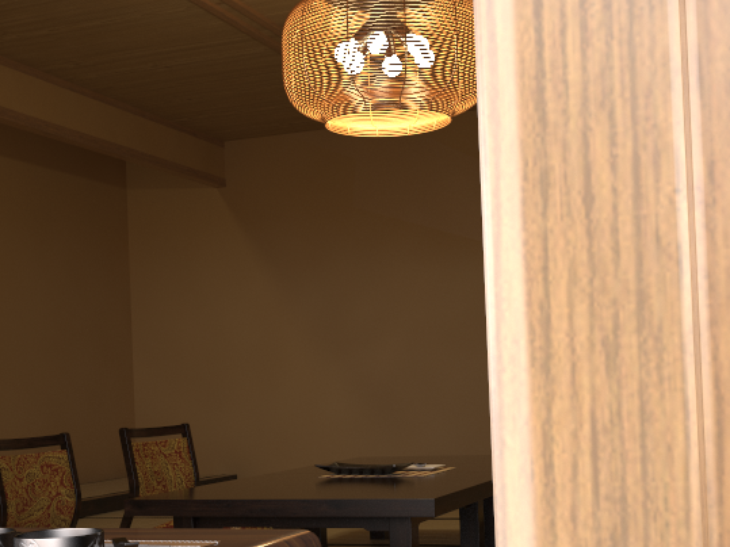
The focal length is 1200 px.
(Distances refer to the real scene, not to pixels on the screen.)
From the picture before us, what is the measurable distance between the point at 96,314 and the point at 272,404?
4.61 feet

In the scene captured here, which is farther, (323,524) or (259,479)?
(259,479)

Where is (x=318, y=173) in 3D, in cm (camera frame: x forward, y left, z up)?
(850, 32, 69)

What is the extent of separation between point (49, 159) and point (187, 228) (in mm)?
1154

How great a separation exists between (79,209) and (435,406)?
2844 mm

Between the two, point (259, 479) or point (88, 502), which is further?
point (88, 502)

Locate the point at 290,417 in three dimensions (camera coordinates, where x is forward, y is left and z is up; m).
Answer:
(8.44, 0.53, -1.02)

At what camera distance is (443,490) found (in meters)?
3.51

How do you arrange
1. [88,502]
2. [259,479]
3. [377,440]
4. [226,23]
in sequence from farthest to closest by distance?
[377,440] > [88,502] > [226,23] > [259,479]

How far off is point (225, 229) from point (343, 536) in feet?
12.4

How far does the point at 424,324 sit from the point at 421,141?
1.24 m

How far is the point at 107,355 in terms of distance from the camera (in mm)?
8619

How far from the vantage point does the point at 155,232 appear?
8.94 metres

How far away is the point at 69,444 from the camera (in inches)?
179

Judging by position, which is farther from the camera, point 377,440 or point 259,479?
point 377,440

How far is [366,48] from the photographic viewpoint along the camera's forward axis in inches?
186

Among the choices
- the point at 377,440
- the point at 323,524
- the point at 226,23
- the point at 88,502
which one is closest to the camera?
the point at 323,524

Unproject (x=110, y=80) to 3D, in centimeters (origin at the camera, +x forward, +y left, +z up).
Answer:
(701, 146, 110)

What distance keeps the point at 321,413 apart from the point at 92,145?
247cm

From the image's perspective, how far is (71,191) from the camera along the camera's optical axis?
8371 mm

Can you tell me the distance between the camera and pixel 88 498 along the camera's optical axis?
6890mm

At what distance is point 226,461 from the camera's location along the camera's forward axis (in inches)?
338

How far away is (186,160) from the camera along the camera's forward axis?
27.0 feet
